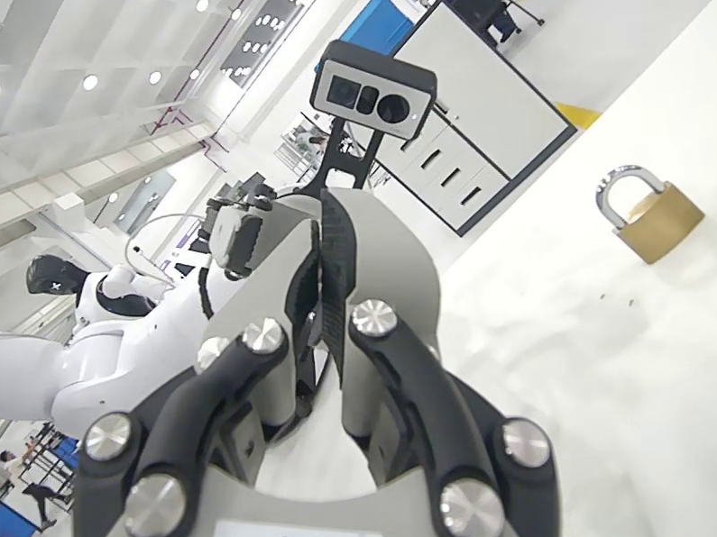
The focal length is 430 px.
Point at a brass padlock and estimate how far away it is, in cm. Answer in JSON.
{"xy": [661, 219], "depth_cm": 25.7}
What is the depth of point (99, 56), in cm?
462.5
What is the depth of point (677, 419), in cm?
19.5
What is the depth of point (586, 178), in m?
0.39
